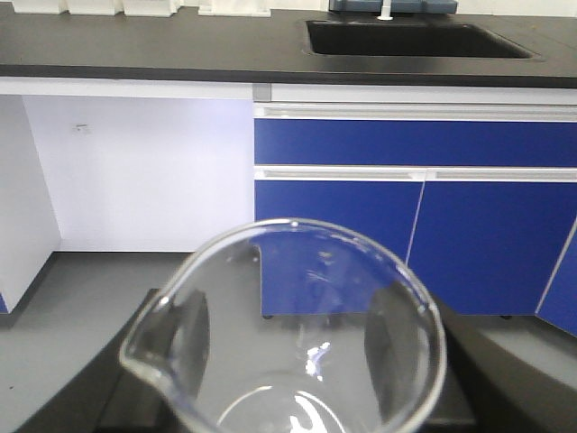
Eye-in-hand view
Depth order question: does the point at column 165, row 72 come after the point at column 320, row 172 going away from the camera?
No.
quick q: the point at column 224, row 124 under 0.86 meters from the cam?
No.
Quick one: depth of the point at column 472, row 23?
1.35 meters.
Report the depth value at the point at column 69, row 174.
1.41 meters.
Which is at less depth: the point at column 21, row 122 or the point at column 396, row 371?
The point at column 396, row 371.
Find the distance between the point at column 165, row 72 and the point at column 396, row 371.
0.87 meters.
